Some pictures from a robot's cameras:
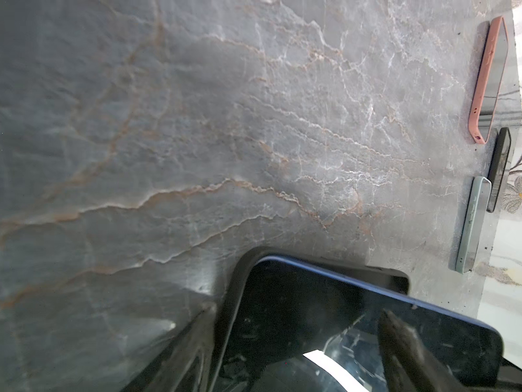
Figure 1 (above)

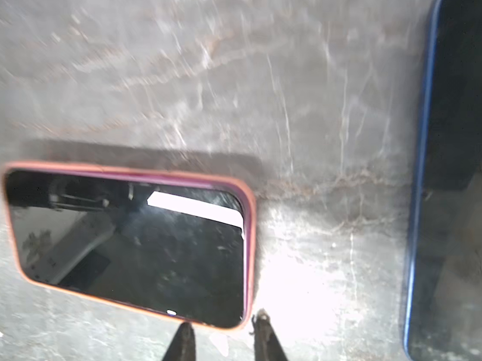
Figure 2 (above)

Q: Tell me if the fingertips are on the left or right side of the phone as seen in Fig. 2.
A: right
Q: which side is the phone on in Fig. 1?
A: right
